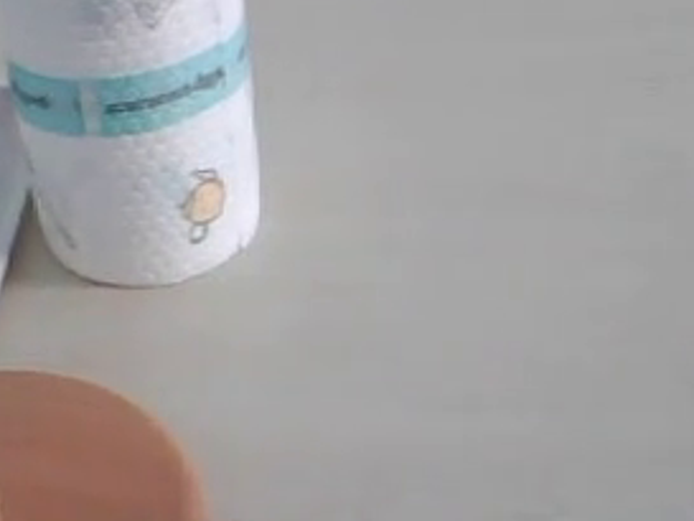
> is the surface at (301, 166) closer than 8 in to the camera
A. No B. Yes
A
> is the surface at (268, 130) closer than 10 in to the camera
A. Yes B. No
B
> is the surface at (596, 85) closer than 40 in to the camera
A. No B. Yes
B
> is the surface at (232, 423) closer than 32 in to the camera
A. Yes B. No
A
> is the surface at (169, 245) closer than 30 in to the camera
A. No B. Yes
B
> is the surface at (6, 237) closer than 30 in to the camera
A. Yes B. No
A
